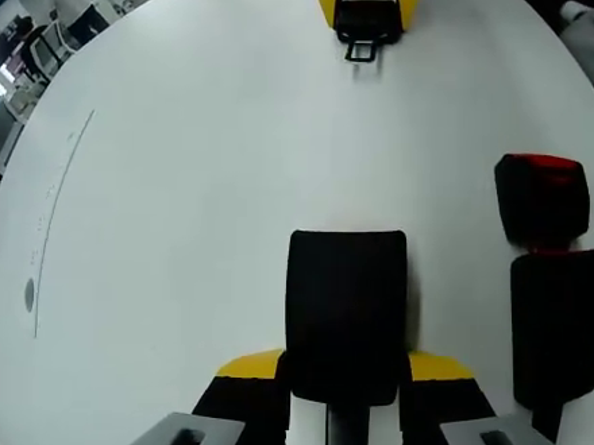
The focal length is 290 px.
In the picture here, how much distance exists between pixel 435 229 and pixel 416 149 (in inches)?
2.02

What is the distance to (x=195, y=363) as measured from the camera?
14.8 centimetres

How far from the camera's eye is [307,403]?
126 mm

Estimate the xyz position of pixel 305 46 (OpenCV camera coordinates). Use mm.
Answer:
(2, -152, 214)

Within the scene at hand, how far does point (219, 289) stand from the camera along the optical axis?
15.9 centimetres

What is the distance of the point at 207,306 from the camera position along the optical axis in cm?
15.8

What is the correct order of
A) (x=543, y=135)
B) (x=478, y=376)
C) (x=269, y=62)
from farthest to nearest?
(x=269, y=62) → (x=543, y=135) → (x=478, y=376)

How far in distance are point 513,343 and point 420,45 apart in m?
0.222

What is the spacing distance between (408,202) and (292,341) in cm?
9.4

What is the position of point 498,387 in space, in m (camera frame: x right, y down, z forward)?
(0.097, 0.086, 0.100)

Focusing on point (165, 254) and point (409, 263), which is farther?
point (165, 254)

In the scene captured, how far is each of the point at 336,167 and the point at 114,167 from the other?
0.211m

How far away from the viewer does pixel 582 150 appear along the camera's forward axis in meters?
0.120

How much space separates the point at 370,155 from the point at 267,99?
0.305 ft

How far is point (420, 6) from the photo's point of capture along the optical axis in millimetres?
205

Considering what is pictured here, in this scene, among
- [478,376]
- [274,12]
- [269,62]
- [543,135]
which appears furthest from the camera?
[274,12]

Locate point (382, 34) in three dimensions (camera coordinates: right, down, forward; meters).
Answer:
(0.060, -0.145, 0.178)

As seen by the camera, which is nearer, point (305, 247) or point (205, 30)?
point (305, 247)

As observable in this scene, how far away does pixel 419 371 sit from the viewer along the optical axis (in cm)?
8.0

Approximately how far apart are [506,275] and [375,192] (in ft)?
0.283

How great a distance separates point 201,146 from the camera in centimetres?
20.1

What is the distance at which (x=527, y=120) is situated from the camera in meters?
0.140

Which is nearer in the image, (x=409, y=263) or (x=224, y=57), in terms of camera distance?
(x=409, y=263)
